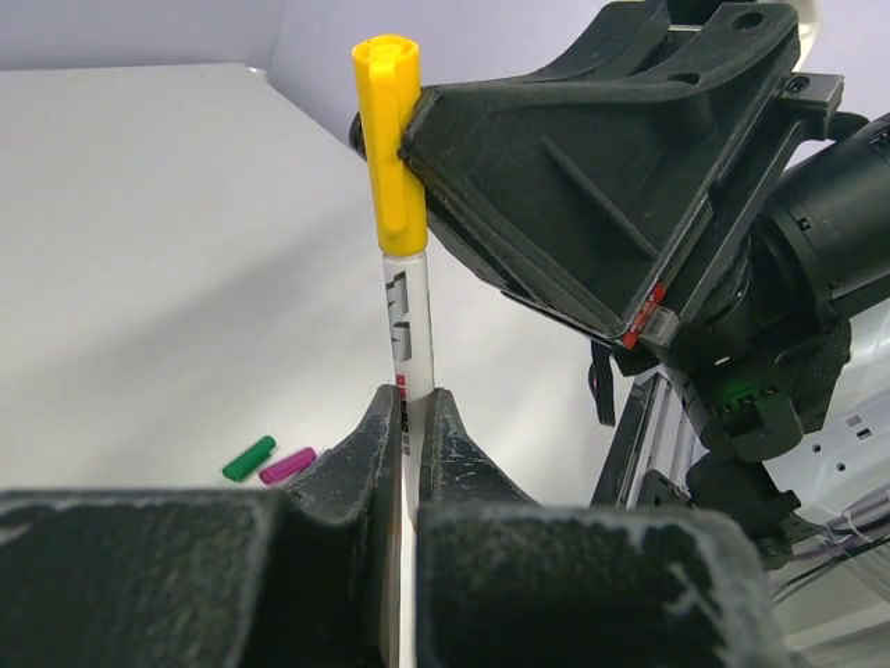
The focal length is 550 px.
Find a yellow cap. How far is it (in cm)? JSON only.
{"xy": [387, 59], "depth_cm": 9.7}
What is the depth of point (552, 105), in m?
0.117
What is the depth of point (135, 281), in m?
0.432
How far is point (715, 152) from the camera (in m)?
0.145
